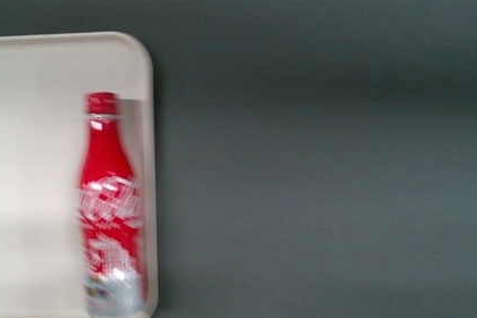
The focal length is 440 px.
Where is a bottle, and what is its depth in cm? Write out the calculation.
Pixel: (109, 209)
Edges: (77, 208), (141, 204)
Apparent size = √((141 − 77)² + (208 − 204)²) = 64 px
Actual size ≈ 5.3 cm
Distance from the camera = focal length × actual size ÷ apparent size = 440 × 5.3 ÷ 64 = 36.4 cm
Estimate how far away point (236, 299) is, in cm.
40.2
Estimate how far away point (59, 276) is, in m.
0.413
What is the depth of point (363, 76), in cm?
38.2
